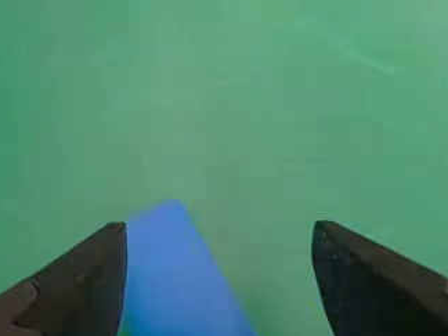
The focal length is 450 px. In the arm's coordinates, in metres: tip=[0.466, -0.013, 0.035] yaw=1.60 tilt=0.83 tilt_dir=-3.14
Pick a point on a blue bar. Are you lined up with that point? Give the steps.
Blue bar: at (194, 307)
Going straight down, the gripper lands at: (209, 262)
Offset right in the picture ≈ -0.005 m
Offset up in the picture ≈ -0.013 m
Picture right, in the arm's axes = (cos(yaw), sin(yaw)) = (cos(1.60), sin(1.60)) = (-0.029, 1.000)
Picture up, in the arm's axes = (-sin(yaw), cos(yaw)) = (-1.000, -0.029)
Move = offset right × picture right + offset up × picture up = -0.005 × (-0.029, 1.000) + (-0.013) × (-1.000, -0.029) = (0.013, -0.005) m
Goal = tip + move = (0.466, -0.013) + (0.013, -0.005) = (0.479, -0.018) m
Length of the move = √(0.013² + (-0.005)²) = 0.014 m
Lined up (within 0.02 m)? 0.014 < 0.02, so yes
